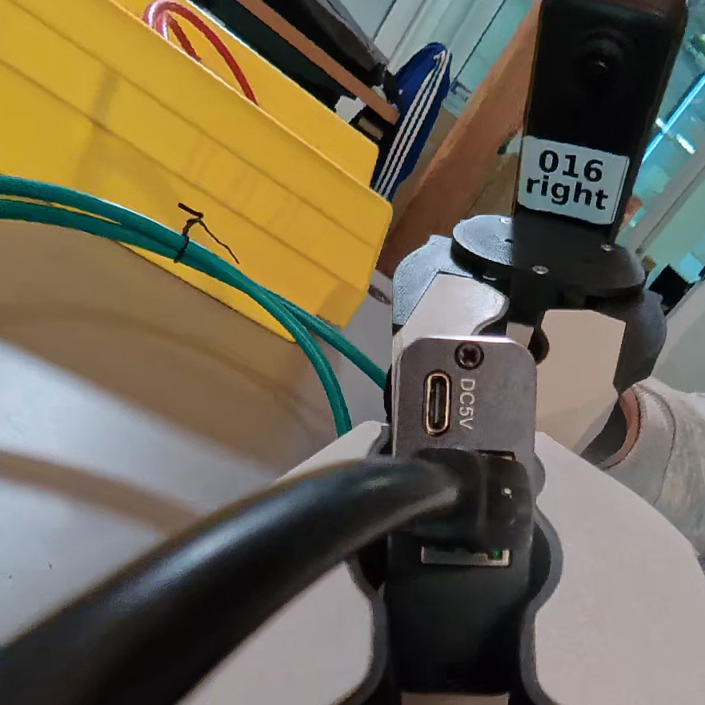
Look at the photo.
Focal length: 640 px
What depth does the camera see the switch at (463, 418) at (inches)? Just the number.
3.7
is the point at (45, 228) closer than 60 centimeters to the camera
Yes.
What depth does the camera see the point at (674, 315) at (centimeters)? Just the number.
302.2
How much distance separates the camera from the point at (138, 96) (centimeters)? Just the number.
35.3
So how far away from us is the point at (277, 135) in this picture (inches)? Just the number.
13.9
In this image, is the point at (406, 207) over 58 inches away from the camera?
Yes.
